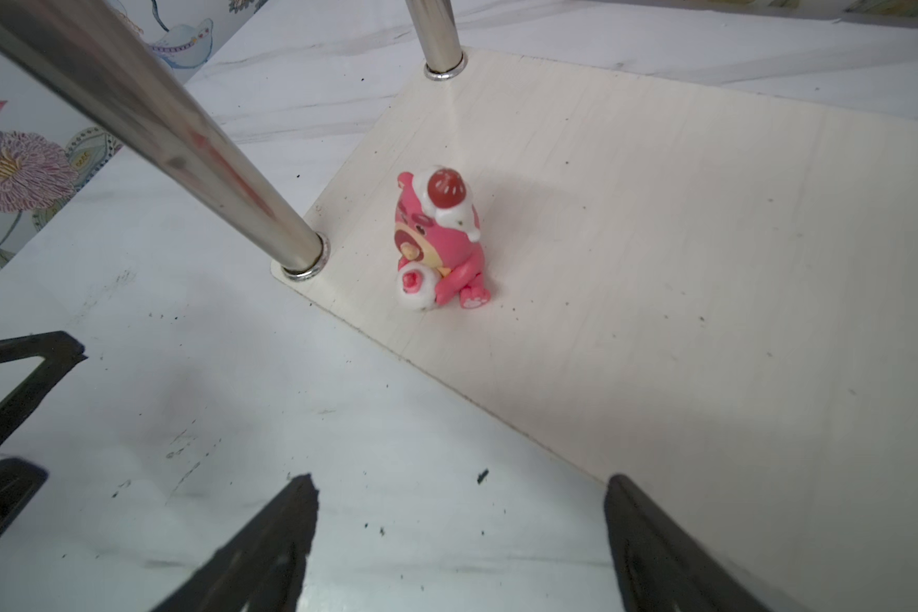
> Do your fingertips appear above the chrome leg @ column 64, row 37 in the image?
No.
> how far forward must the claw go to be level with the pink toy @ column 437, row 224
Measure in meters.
0.063 m along the approach axis.
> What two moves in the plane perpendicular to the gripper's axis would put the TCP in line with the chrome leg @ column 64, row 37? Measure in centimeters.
Aligning the claw with the chrome leg @ column 64, row 37 in the gripper's frame takes 10.9 cm to the left and 10.4 cm up.
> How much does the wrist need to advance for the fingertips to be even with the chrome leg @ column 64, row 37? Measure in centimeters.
Roughly 5.8 cm.
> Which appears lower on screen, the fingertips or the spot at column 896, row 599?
The spot at column 896, row 599 is lower in the image.
